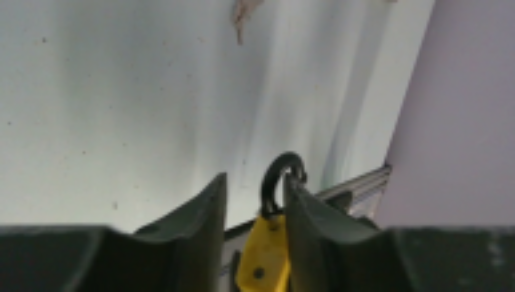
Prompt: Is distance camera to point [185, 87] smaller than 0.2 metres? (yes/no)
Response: no

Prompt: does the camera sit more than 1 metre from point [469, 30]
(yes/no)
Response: no

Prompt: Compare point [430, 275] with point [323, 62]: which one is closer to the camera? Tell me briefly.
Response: The nearer one is point [430, 275].

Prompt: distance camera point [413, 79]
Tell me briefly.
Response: 0.654 metres, roughly.

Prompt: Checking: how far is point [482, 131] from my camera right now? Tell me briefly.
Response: Around 0.568 metres.

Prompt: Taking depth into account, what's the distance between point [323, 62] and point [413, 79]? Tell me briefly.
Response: Somewhere around 0.400 metres.

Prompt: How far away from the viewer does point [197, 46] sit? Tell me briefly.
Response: Point [197, 46] sits about 0.250 metres away.

